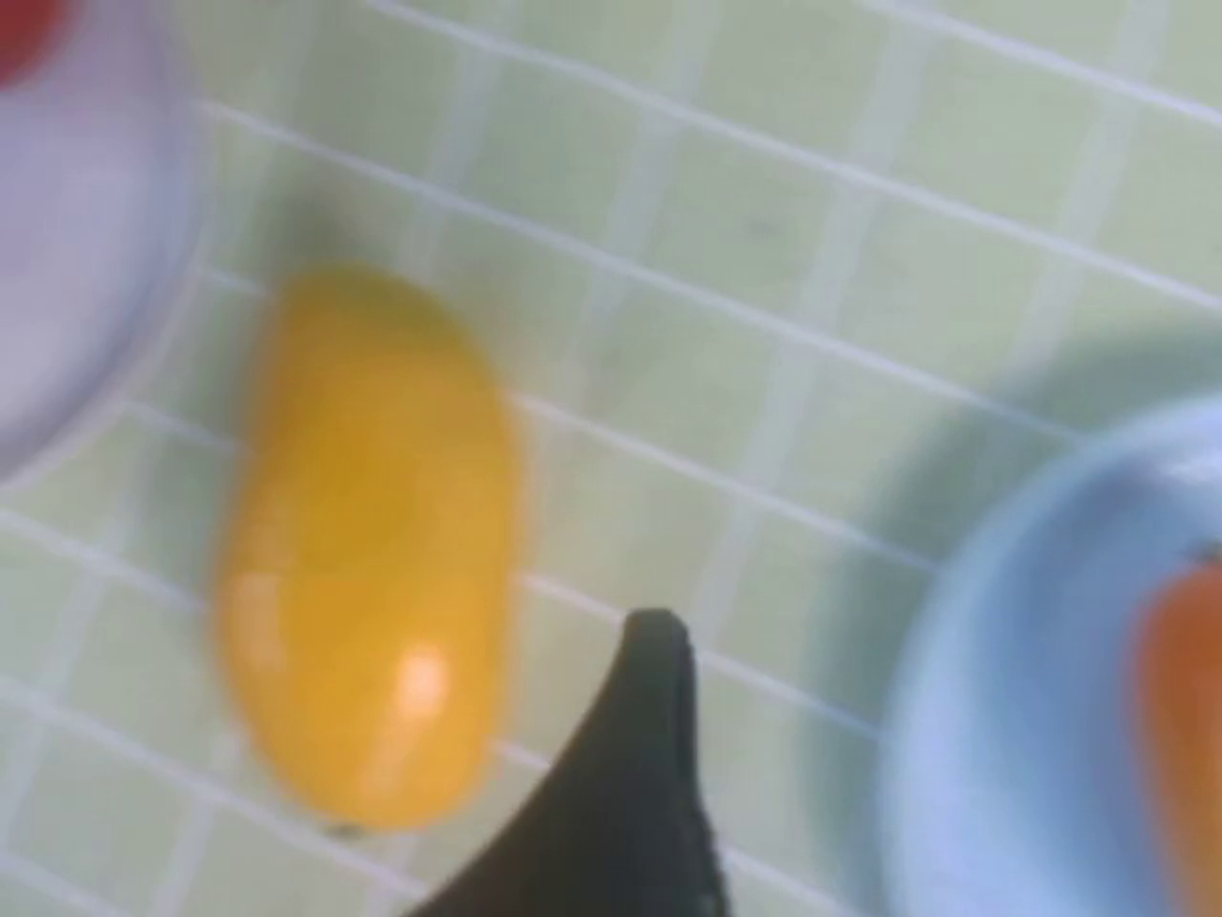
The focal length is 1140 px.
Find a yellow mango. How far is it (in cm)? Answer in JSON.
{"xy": [371, 545], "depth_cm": 22.7}
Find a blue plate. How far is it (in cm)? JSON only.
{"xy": [1016, 801], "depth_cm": 25.3}
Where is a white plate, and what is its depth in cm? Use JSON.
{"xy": [100, 144], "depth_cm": 28.7}
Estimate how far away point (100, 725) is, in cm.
28.1
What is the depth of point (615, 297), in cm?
27.4
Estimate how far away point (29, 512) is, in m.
0.286
